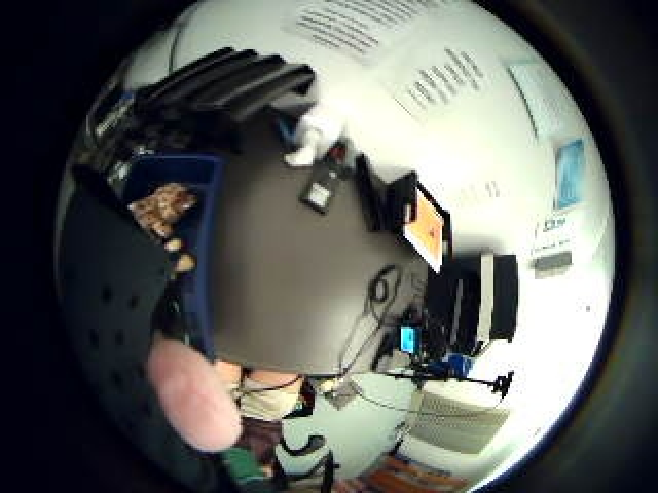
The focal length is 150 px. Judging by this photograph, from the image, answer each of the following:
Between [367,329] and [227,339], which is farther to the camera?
[367,329]

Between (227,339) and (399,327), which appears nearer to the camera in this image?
(227,339)

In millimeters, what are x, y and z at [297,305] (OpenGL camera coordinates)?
(-90, -165, -356)

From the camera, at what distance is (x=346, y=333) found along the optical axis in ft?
1.331

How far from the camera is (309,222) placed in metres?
0.421

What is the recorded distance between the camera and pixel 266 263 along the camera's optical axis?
1.115 ft

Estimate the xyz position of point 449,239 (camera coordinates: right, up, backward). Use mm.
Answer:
(528, -8, -609)

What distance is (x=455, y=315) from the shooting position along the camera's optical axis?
2.163ft

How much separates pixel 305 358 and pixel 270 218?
1.214 ft

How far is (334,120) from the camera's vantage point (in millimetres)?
386

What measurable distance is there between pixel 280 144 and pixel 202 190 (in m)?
0.264

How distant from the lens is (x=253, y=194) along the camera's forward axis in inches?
14.04

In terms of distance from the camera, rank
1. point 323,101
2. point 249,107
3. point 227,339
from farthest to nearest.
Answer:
point 323,101 > point 227,339 > point 249,107

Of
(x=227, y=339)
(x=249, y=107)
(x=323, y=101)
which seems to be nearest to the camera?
(x=249, y=107)

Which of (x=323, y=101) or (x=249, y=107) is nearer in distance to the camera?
(x=249, y=107)

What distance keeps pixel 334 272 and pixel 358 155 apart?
1.432 ft

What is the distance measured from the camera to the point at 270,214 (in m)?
0.369

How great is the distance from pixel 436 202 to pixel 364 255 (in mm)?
445

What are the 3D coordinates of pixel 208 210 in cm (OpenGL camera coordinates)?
(-21.1, 4.6, -21.4)

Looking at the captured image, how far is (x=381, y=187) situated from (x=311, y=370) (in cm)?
67.9

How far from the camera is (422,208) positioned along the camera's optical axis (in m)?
0.563

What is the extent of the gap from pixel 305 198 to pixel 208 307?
0.350 metres

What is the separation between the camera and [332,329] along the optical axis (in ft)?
1.269
